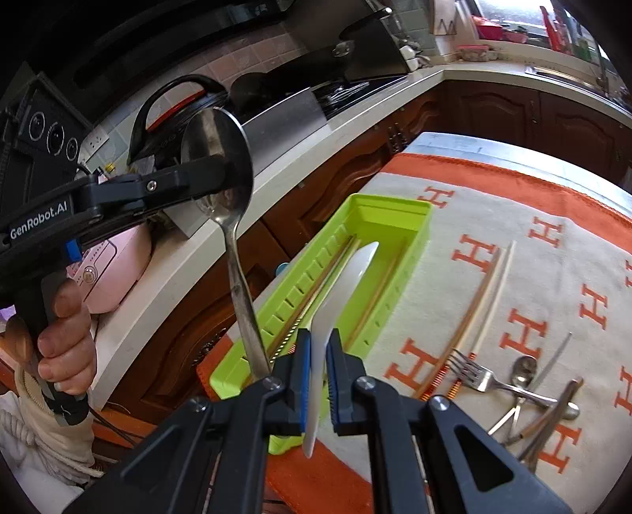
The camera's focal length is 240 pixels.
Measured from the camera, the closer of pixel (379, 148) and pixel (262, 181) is pixel (262, 181).
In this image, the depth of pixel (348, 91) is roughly 56.1 centimeters.
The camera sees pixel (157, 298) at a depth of 29.2 centimeters.
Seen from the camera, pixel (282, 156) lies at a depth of 39.4 centimeters.
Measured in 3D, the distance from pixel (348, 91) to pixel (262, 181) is 47.7 centimeters.
